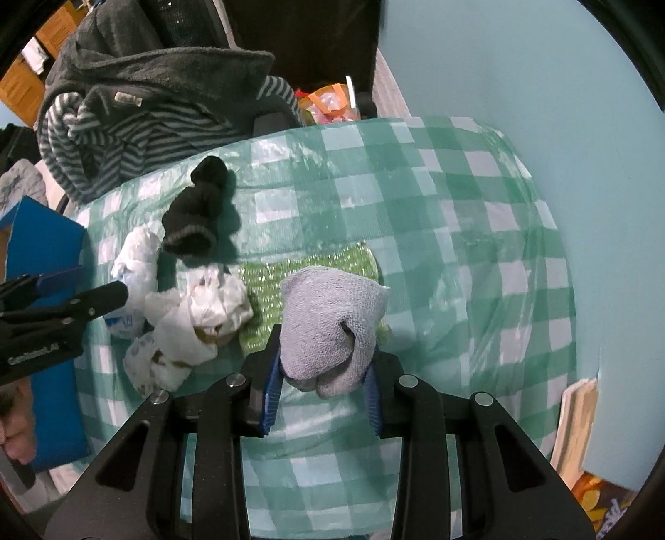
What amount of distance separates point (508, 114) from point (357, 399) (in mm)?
370

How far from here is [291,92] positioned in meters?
0.382

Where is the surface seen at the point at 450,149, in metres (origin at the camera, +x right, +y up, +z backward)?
(0.126, 0.118, -0.210)

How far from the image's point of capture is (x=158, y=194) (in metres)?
0.221

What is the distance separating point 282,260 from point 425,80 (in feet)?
1.777

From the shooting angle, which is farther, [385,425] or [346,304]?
[346,304]

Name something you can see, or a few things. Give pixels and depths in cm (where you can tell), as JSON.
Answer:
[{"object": "green-checked tablecloth", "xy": [478, 258], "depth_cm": 18.5}, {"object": "rolled grey sock", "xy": [328, 328], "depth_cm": 8.5}, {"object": "glittery green cloth", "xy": [291, 266]}]

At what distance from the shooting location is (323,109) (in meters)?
0.671

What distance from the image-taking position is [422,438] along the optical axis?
51 millimetres

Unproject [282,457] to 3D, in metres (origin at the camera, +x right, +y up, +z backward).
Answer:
(-0.030, -0.148, -0.160)

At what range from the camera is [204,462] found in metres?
0.043

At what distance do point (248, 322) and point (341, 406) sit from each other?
91 millimetres

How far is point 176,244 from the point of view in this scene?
17.2 cm

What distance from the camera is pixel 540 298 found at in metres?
0.169

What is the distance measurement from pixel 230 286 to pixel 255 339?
0.041 meters

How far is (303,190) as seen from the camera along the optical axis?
0.209m

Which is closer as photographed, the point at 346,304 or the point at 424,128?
the point at 346,304

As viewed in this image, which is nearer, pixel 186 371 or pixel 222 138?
pixel 186 371
